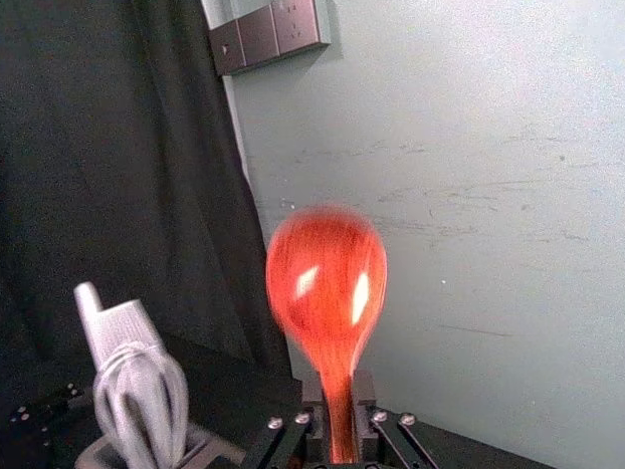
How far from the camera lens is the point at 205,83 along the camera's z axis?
31.95 inches

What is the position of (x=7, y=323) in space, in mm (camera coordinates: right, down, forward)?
(-521, 153, 664)

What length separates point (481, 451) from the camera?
40.1cm

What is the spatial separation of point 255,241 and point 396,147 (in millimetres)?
388

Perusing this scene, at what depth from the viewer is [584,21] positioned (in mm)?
491

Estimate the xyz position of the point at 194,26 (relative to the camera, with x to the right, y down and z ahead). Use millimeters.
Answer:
(-232, -409, 773)

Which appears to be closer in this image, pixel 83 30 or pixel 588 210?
pixel 588 210

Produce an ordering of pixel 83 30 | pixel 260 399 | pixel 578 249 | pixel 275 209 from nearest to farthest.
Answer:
pixel 260 399 → pixel 578 249 → pixel 83 30 → pixel 275 209

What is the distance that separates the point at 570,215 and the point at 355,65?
1.354 feet

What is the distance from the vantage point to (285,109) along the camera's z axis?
792 mm

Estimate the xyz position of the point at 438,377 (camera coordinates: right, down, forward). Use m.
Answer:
(0.248, 0.282, 0.777)

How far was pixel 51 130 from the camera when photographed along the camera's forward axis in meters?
0.680

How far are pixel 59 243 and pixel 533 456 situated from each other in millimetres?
941

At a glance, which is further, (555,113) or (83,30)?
(83,30)

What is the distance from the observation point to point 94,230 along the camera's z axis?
747mm

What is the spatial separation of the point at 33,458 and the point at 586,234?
2.260 feet

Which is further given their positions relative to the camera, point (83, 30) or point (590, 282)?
point (83, 30)

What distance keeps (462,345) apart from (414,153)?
363mm

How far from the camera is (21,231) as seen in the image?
0.670 meters

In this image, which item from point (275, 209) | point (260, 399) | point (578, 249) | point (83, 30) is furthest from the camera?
point (275, 209)

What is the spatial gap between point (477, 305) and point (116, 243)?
0.689 meters

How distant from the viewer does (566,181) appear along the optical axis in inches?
21.76

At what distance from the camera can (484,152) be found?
0.603 m
